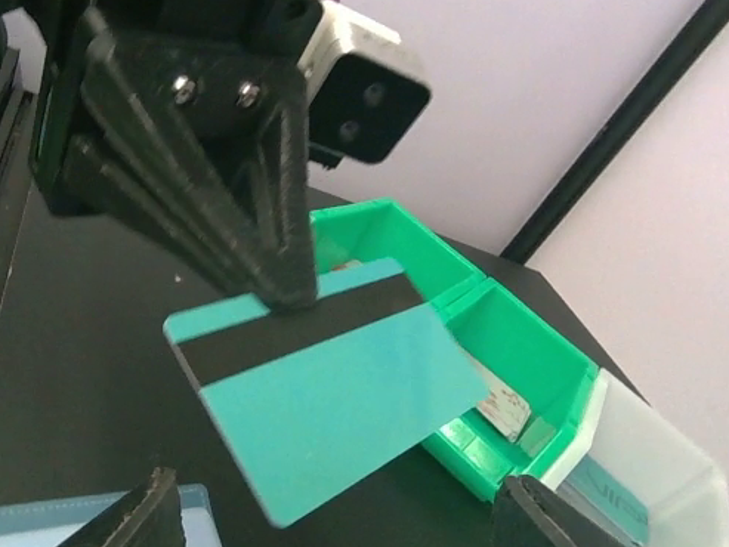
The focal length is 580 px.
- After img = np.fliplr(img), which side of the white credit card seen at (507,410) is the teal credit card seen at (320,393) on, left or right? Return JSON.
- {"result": "right"}
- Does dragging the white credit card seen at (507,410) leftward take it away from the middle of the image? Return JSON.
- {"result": "no"}
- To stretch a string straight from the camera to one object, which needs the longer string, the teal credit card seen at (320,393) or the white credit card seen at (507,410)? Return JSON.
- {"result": "the white credit card"}
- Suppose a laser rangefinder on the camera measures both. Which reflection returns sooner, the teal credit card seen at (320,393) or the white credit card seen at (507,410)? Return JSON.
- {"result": "the teal credit card"}
